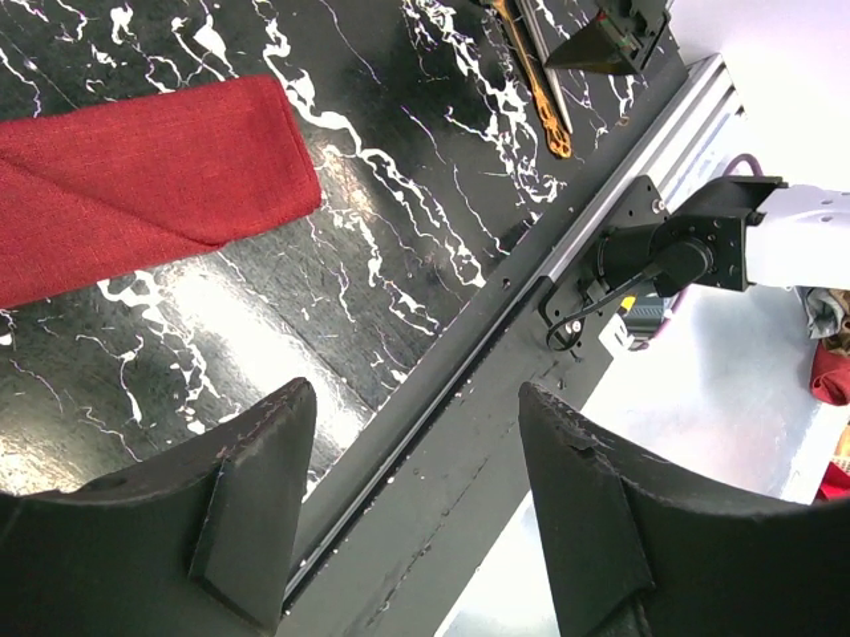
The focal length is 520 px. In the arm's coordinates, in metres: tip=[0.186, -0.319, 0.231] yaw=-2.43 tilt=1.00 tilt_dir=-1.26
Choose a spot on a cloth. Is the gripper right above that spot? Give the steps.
Cloth: pixel (122, 186)
Where the gripper would land: (248, 356)
Offset right in the image ≈ -0.074 m
Offset up in the image ≈ 0.095 m
Image right, in the arm's axes = (cos(yaw), sin(yaw)) = (cos(-2.43), sin(-2.43)) = (-0.757, -0.653)
Image up, in the arm's axes = (-sin(yaw), cos(yaw)) = (0.653, -0.757)
Move = offset right × image right + offset up × image up = -0.074 × (-0.757, -0.653) + 0.095 × (0.653, -0.757) = (0.118, -0.024) m
Goal = tip + move = (0.186, -0.319) + (0.118, -0.024) = (0.304, -0.343) m
Distance to move = √(0.118² + (-0.024)²) = 0.120 m
Lined up (within 0.02 m)? 0.120 ≥ 0.02, so no
